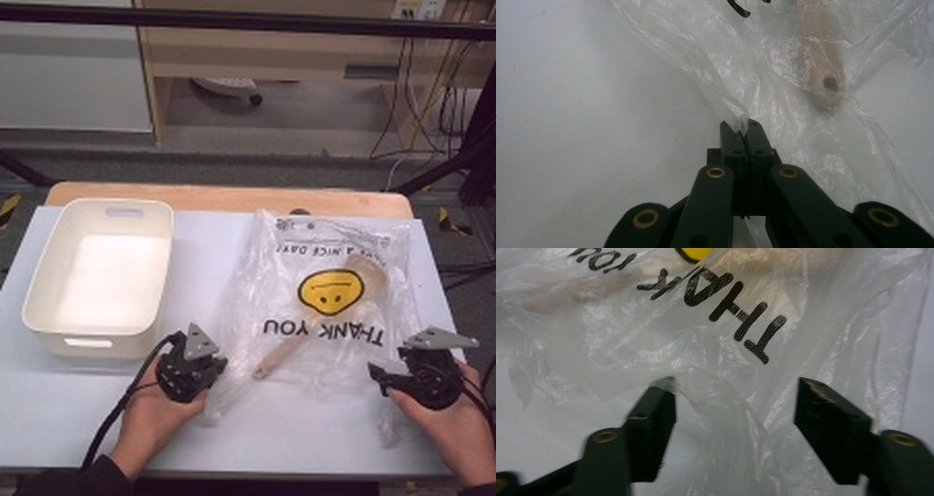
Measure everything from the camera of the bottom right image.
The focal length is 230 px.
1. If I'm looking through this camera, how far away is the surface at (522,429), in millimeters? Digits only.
132
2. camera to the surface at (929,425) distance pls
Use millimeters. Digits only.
133
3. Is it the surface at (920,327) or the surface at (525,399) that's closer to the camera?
surface at (525,399)
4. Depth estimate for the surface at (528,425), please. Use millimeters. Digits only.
134
